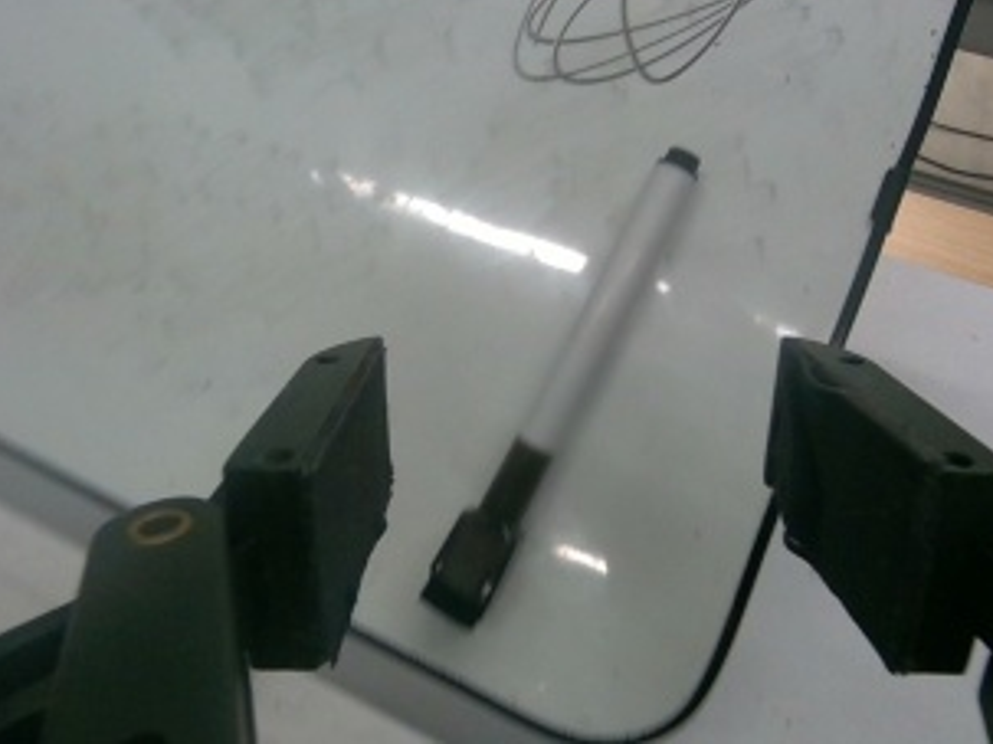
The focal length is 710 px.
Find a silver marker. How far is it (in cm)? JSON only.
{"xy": [607, 326], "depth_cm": 17.0}
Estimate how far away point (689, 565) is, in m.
0.162
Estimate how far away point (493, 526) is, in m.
0.169
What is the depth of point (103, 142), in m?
0.210
